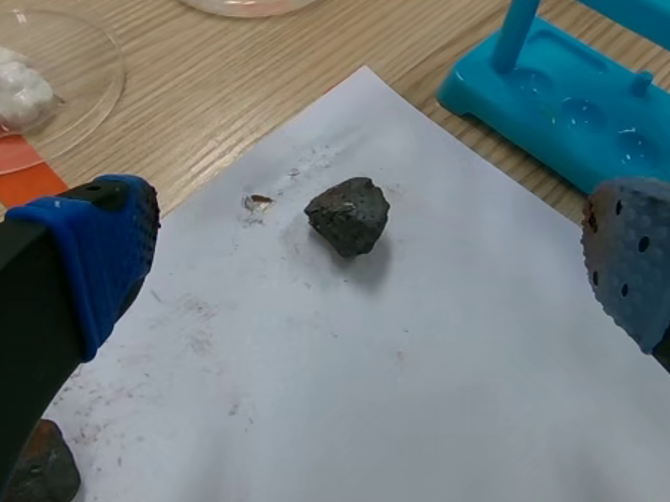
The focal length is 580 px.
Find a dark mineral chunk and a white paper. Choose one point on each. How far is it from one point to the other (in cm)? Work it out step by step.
Dark mineral chunk: at (349, 213), depth ≈ 17.7 cm
White paper: at (437, 390), depth ≈ 16.6 cm
Offset in the image plane ≈ 5.6 cm
Depth offset = 17.7 − 16.6 = 1.1 cm
Total distance = √(offset in the image plane² + depth offset²) = √(5.6² + 1.1²) = 5.7 cm
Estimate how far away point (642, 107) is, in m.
0.213
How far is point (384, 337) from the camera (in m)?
0.174
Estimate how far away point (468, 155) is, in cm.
21.3
